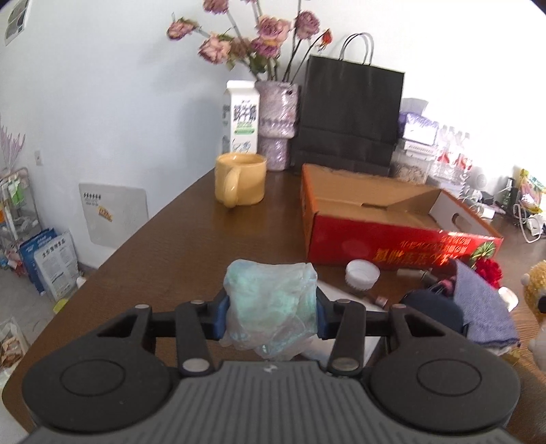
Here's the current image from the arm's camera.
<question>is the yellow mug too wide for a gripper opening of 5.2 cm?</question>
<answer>yes</answer>
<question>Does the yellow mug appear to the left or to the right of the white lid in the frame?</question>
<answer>left</answer>
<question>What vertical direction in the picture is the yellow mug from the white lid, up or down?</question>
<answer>up</answer>
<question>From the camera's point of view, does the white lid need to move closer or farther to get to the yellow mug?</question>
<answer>farther</answer>
